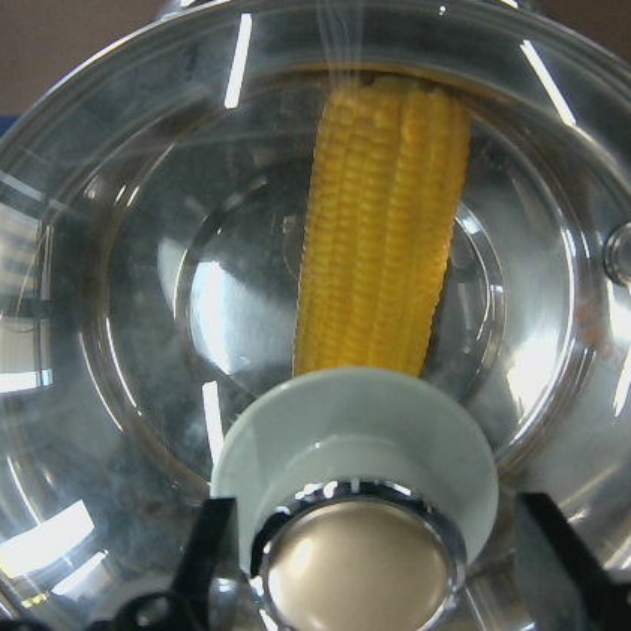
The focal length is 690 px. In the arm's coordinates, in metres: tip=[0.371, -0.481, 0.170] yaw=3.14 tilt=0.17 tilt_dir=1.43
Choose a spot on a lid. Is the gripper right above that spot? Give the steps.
Lid: pixel (107, 316)
Going straight down, the gripper lands at: (375, 527)
Offset right in the picture ~ -0.096 m
Offset up in the picture ~ 0.015 m
Picture right, in the arm's axes = (cos(yaw), sin(yaw)) = (cos(3.14), sin(3.14)) = (-1.000, 0.002)
Picture up, in the arm's axes = (-sin(yaw), cos(yaw)) = (-0.002, -1.000)
Move = offset right * picture right + offset up * picture up = -0.096 * (-1.000, 0.002) + 0.015 * (-0.002, -1.000) = (0.096, -0.015) m
Target = tip + move = (0.371, -0.481) + (0.096, -0.015) = (0.467, -0.496) m
Distance to move = sqrt(0.096**2 + (-0.015)**2) = 0.097 m
Lined up (within 0.02 m)? 0.097 >= 0.02, so no
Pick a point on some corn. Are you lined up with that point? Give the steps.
Corn: pixel (390, 152)
Going straight down, the gripper lands at: (375, 527)
Offset right in the picture ~ 0.008 m
Offset up in the picture ~ 0.078 m
Picture right, in the arm's axes = (cos(yaw), sin(yaw)) = (cos(3.14), sin(3.14)) = (-1.000, 0.002)
Picture up, in the arm's axes = (-sin(yaw), cos(yaw)) = (-0.002, -1.000)
Move = offset right * picture right + offset up * picture up = 0.008 * (-1.000, 0.002) + 0.078 * (-0.002, -1.000) = (-0.008, -0.078) m
Target = tip + move = (0.371, -0.481) + (-0.008, -0.078) = (0.363, -0.559) m
Distance to move = sqrt((-0.008)**2 + (-0.078)**2) = 0.078 m
Lined up (within 0.02 m)? 0.078 >= 0.02, so no
